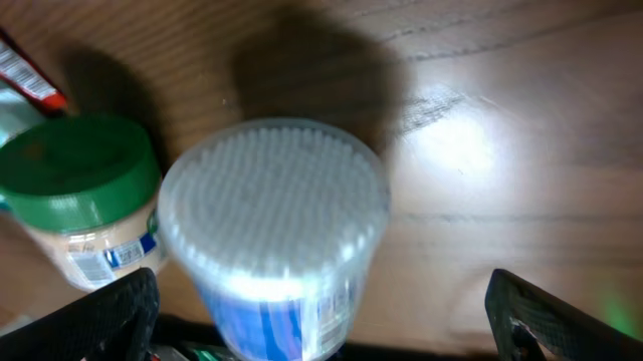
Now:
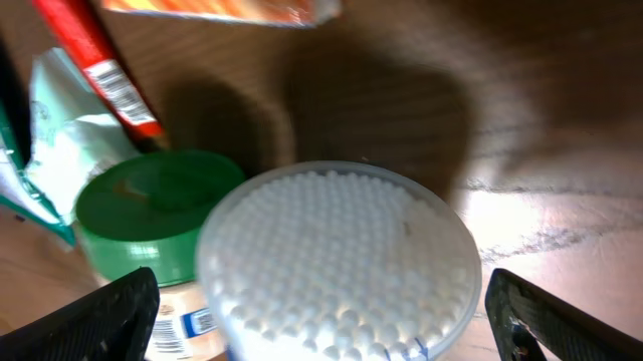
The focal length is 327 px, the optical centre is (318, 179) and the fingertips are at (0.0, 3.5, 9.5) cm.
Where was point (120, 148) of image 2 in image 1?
[30, 121]
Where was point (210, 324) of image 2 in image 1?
[132, 255]
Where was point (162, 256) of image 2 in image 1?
[81, 205]
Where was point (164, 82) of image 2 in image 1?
[54, 55]
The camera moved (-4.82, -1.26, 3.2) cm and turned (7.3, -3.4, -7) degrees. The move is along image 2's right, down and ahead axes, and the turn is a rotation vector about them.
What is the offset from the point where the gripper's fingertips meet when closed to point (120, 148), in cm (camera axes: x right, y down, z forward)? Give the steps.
In image 1: (30, 121)
Lens distortion: small
Without the rotation = (30, 121) rotated by (-7.3, 3.4, 7) degrees = (74, 134)
Disparity in x = 74 - 120 = -46 px
Pixels from centre = 74 - 318 = -244 px
Depth = (focal length * move right - pixels from centre * move ahead) / disparity = (327 * (-4.82) - (-244) * 3.2) / (-46) = (-1576.14 - (-780.8)) / (-46) = -795.34 / (-46) = 17.3 cm
Right of the camera ≈ -10.6 cm
Down from the camera ≈ -1.6 cm
Offset = (right, down, depth) - fingertips = (-10.6, -1.6, 17.3) - (0.0, 3.5, 9.5) = (-10.6, -5.1, 7.8) cm
Between the fingers? no
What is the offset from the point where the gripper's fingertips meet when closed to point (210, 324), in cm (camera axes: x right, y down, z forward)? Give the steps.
In image 1: (132, 255)
Lens distortion: small
Without the rotation = (132, 255) rotated by (-7.3, 3.4, 7) degrees = (141, 275)
Disparity in x = 141 - 210 = -69 px
Pixels from centre = 141 - 318 = -177 px
Depth = (focal length * move right - pixels from centre * move ahead) / disparity = (327 * (-4.82) - (-177) * 3.2) / (-69) = (-1576.14 - (-566.4)) / (-69) = -1009.74 / (-69) = 14.6 cm
Right of the camera = (x - centre x) * depth / focal length = (210 - 318) * 14.6 / 327 = -4.8 cm
Down from the camera = (y - centre y) * depth / focal length = (324 - 179) * 14.6 / 327 = 6.5 cm
Offset = (right, down, depth) - fingertips = (-4.8, 6.5, 14.6) - (0.0, 3.5, 9.5) = (-4.8, 3.0, 5.1) cm
Between the fingers? no
